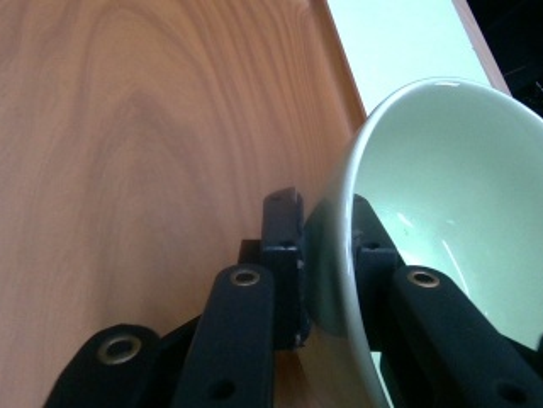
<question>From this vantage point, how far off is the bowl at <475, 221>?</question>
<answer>7.2 inches</answer>
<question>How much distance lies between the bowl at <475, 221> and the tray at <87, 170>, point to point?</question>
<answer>7.1 inches</answer>
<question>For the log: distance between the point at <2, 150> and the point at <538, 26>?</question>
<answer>59.5 inches</answer>
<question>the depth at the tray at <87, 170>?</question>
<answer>5.8 inches</answer>
